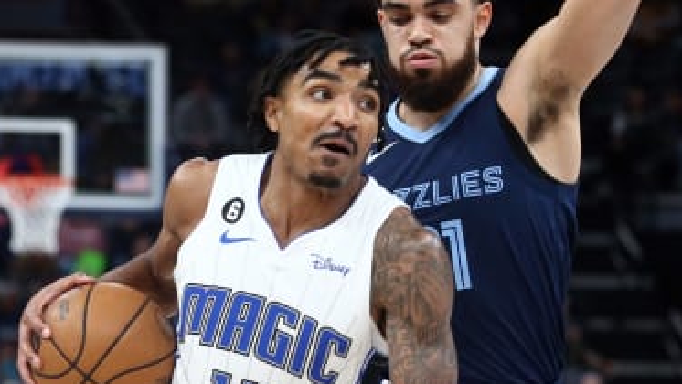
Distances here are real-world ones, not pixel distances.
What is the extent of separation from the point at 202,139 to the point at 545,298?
13552 millimetres

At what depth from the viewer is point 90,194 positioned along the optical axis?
47.5 ft

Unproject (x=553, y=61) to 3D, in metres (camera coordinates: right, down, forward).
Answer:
(0.54, -0.34, 5.95)

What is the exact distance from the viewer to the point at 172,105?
20258mm

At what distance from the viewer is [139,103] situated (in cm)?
1472

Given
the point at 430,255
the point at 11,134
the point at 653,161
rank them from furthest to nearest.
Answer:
1. the point at 653,161
2. the point at 11,134
3. the point at 430,255

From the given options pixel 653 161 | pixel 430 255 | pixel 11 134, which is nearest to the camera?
pixel 430 255

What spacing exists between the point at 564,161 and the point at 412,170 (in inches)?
15.8

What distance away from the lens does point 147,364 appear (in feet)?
18.6

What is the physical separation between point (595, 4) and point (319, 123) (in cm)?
81

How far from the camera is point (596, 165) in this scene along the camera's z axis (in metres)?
21.7

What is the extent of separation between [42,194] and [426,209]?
8.62 m

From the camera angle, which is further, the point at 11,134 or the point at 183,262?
the point at 11,134

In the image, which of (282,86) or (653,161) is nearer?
(282,86)

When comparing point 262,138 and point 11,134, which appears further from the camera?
point 11,134

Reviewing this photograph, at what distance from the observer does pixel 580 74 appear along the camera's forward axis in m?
5.94

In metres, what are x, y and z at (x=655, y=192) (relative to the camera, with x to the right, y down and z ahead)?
(2.85, 0.01, 20.99)

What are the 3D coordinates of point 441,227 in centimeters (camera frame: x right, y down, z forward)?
(26, 9, 602)

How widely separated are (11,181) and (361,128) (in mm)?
9072

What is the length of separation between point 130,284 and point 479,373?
94cm

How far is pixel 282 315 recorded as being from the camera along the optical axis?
5.55 metres

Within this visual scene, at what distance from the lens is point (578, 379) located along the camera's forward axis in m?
18.5

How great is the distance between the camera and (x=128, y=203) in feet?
47.4
